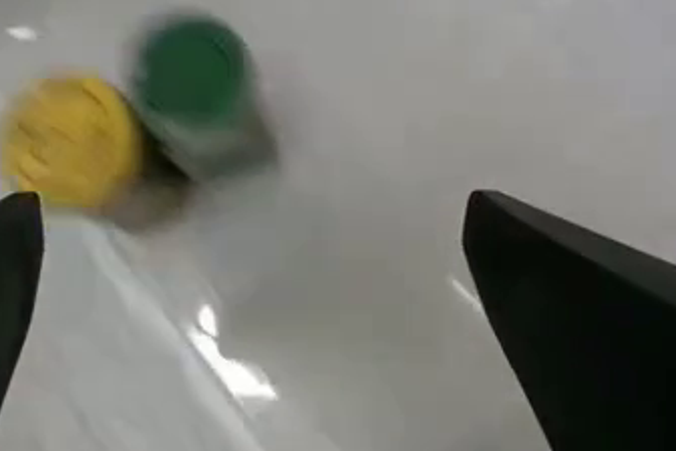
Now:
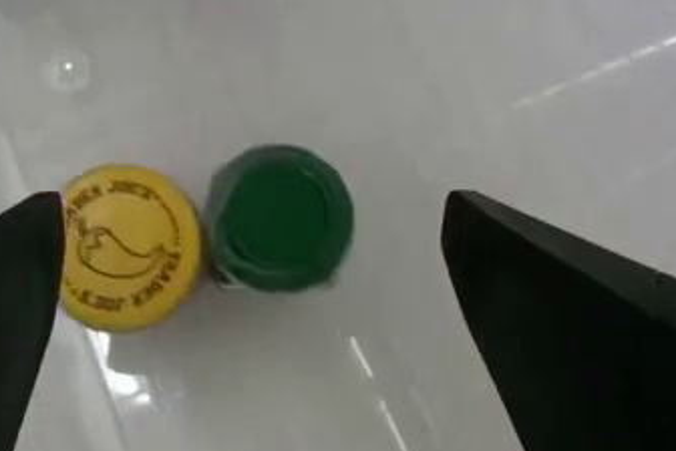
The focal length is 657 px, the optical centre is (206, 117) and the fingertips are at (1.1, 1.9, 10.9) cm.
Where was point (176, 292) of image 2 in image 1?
[114, 169]
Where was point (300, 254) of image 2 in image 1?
[206, 98]
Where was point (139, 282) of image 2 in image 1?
[86, 163]
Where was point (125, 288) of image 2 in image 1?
[76, 170]
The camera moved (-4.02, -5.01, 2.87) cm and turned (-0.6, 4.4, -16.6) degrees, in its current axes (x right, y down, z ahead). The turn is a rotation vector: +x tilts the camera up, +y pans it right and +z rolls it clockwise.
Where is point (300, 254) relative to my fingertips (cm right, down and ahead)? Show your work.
Match in image 1: (206, 98)
Lens distortion: small
Corrected for the turn = (206, 98) rotated by (0.6, -4.4, 16.6) degrees = (163, 85)
Shift in y = 85 - 254 = -169 px
Pixels from centre = 85 - 117 = -32 px
Depth = (focal length * move down - pixels from centre * move ahead) / shift = (657 * (-5.01) - (-32) * 2.87) / (-169) = (-3291.57 - (-91.84)) / (-169) = -3199.73 / (-169) = 18.9 cm
Right of the camera = (x - centre x) * depth / focal length = (300 - 206) * 18.9 / 657 = 2.7 cm
Down from the camera = (y - centre y) * depth / focal length = (254 - 117) * 18.9 / 657 = 3.9 cm
From the fingertips = (right, down, depth) - fingertips = (2.7, 3.9, 18.9) - (1.1, 1.9, 10.9) = (1.6, 2.0, 8.0) cm
Would the fingertips close on that exact spot? no
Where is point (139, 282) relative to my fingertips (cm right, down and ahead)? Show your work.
Match in image 1: (86, 163)
Lens distortion: small
Corrected for the turn = (86, 163) rotated by (0.6, -4.4, 16.6) degrees = (26, 113)
Shift in y = 113 - 282 = -169 px
Pixels from centre = 113 - 117 = -4 px
Depth = (focal length * move down - pixels from centre * move ahead) / shift = (657 * (-5.01) - (-4) * 2.87) / (-169) = (-3291.57 - (-11.48)) / (-169) = -3280.09 / (-169) = 19.4 cm
Right of the camera = (x - centre x) * depth / focal length = (139 - 206) * 19.4 / 657 = -2.0 cm
Down from the camera = (y - centre y) * depth / focal length = (282 - 117) * 19.4 / 657 = 4.9 cm
From the fingertips = (right, down, depth) - fingertips = (-2.0, 4.9, 19.4) - (1.1, 1.9, 10.9) = (-3.1, 3.0, 8.5) cm
Would the fingertips close on that exact spot? no
